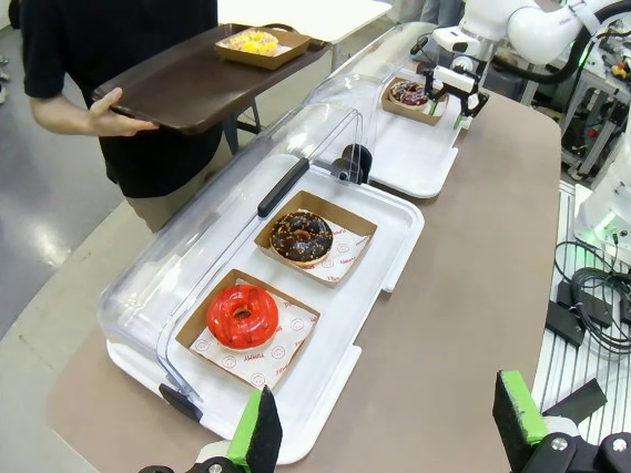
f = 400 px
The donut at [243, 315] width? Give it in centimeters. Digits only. 9.3
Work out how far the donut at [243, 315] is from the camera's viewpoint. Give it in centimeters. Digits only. 50.5
